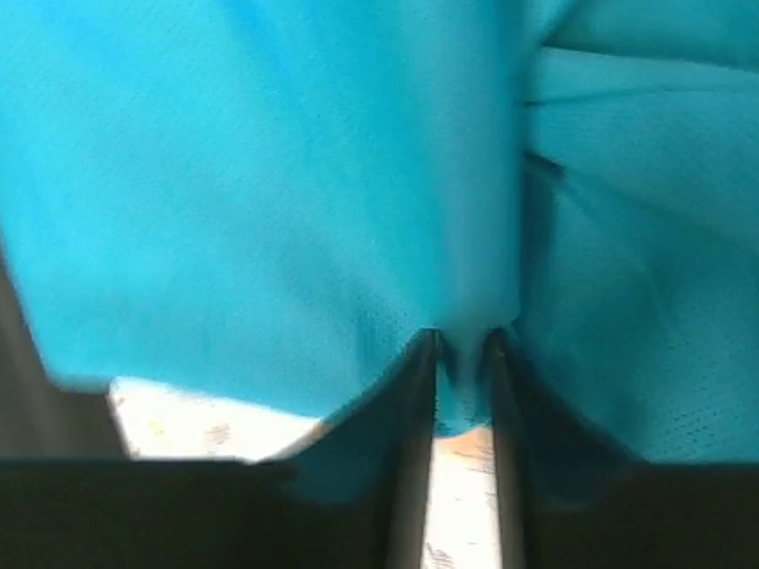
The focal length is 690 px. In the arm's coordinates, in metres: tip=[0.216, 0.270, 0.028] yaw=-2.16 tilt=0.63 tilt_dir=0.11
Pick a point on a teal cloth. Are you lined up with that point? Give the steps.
Teal cloth: pixel (665, 102)
Where the gripper would land if lowered straight down: (466, 339)
Gap right in the picture ≈ 0.035 m
Gap up in the picture ≈ 0.052 m
Picture right, in the arm's axes = (cos(yaw), sin(yaw)) = (cos(-2.16), sin(-2.16)) = (-0.556, -0.831)
Picture up, in the arm's axes = (-sin(yaw), cos(yaw)) = (0.831, -0.556)
Move = gap right × picture right + gap up × picture up = 0.035 × (-0.556, -0.831) + 0.052 × (0.831, -0.556) = (0.024, -0.058) m
New position = tip + move = (0.216, 0.270) + (0.024, -0.058) = (0.240, 0.212) m
Distance to move = √(0.024² + (-0.058)²) = 0.063 m
Lined up (within 0.02 m)? 0.063 ≥ 0.02, so no
